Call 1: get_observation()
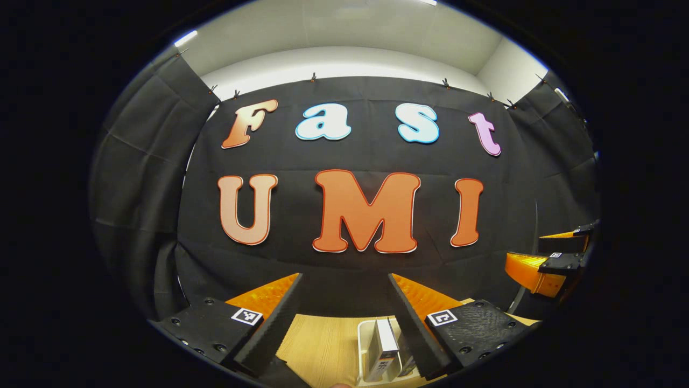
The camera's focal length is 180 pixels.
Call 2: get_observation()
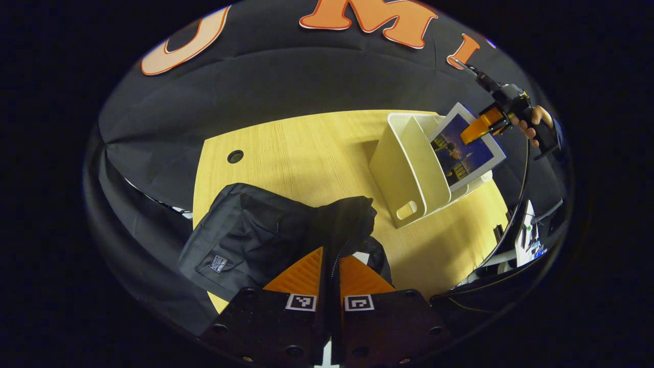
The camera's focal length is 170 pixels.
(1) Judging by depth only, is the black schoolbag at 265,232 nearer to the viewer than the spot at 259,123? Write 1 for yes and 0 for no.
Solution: 1
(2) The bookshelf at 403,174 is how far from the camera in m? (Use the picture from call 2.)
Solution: I'd say 0.304 m.
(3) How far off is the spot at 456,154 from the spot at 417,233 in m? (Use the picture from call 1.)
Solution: About 0.388 m apart.
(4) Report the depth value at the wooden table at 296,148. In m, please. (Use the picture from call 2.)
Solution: 0.487 m, roughly.
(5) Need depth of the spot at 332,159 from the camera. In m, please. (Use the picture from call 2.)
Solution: 0.472 m or so.
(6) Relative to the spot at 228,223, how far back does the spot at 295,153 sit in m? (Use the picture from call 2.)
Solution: 0.182 m.
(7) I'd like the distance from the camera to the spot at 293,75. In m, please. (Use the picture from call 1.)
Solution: The spot at 293,75 sits about 0.681 m away.
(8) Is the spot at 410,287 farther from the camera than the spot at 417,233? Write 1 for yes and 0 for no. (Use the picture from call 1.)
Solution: 0
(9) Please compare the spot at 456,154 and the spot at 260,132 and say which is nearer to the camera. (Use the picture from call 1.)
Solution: It's the spot at 456,154.
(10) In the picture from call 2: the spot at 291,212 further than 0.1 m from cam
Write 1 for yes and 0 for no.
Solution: 1
